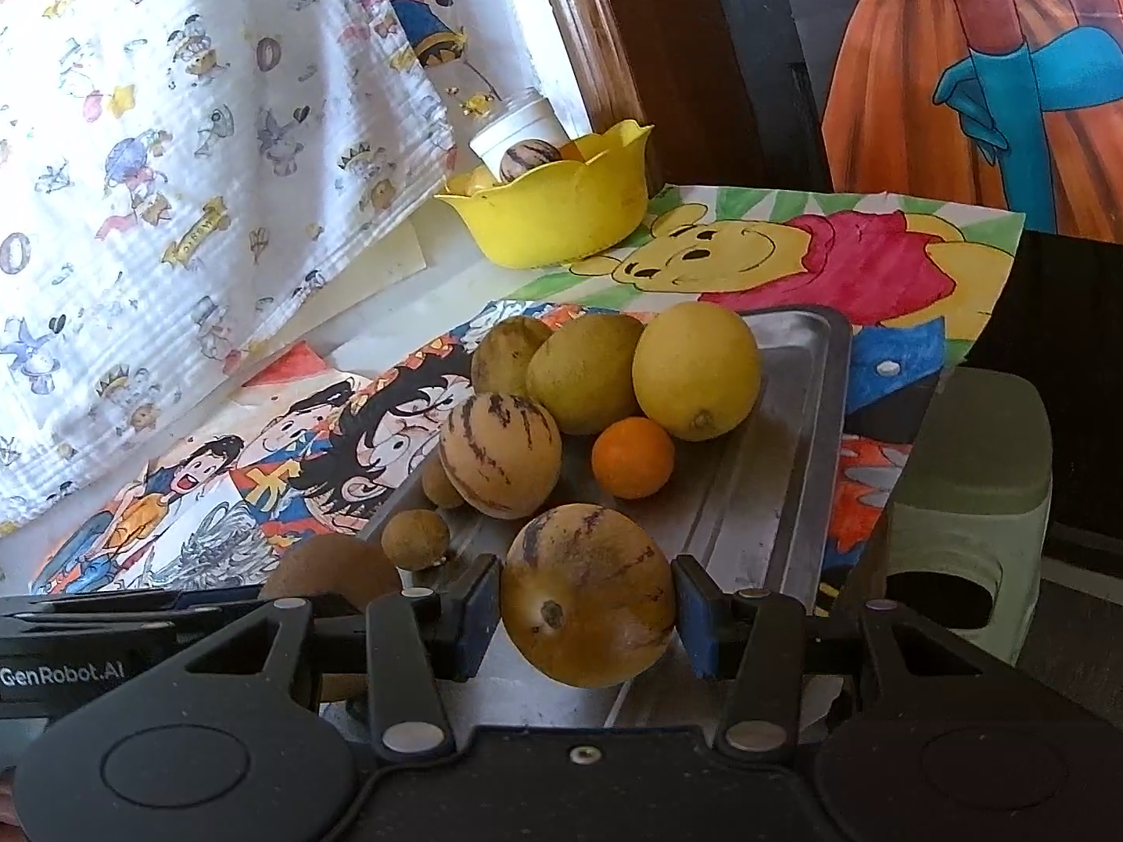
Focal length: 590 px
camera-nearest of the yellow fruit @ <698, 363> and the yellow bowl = yellow fruit
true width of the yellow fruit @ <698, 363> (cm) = 5
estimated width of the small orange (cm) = 3
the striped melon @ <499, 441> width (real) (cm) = 5
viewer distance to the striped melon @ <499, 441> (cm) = 23
